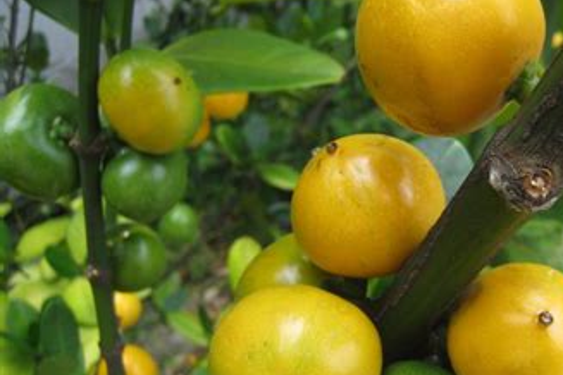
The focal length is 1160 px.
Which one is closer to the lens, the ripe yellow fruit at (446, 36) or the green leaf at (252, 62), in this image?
the ripe yellow fruit
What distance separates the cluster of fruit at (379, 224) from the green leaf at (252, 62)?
3.4 inches
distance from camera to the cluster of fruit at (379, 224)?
8.0 inches
